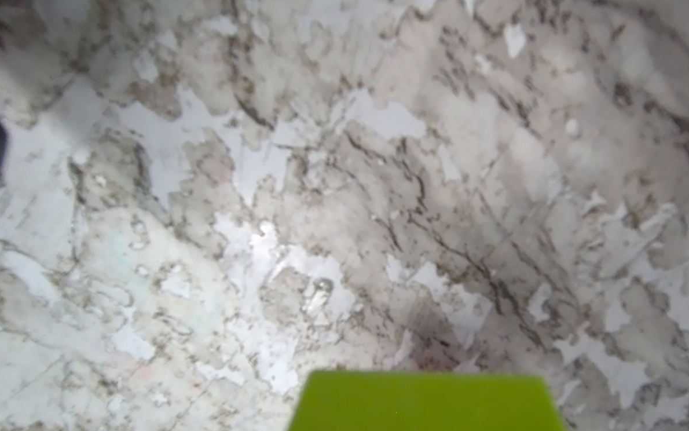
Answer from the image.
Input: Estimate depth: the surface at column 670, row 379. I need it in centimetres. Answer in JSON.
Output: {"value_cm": 8.2}
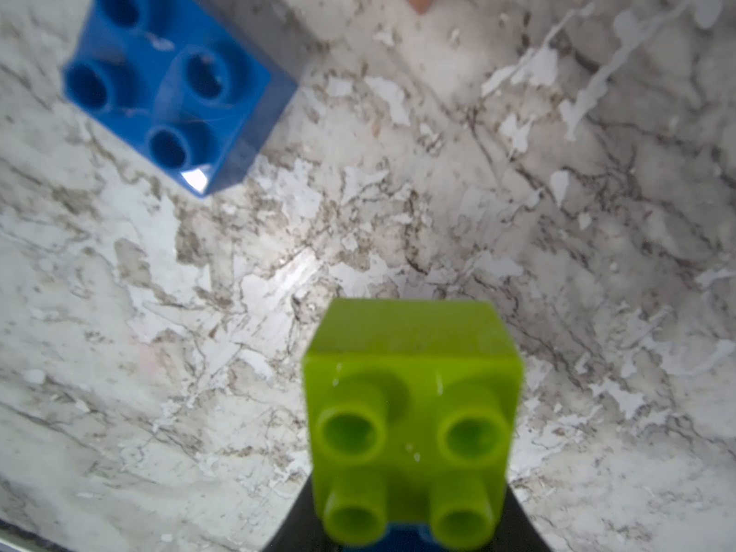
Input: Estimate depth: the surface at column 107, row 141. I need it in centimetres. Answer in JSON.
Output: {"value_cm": 9.1}
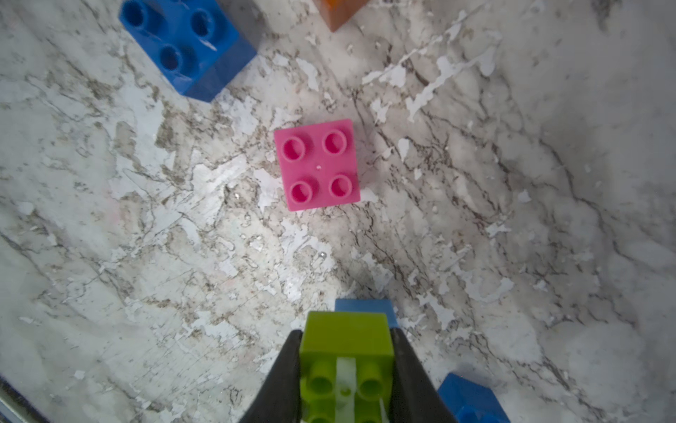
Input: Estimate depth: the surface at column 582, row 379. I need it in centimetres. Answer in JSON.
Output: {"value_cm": 14.5}
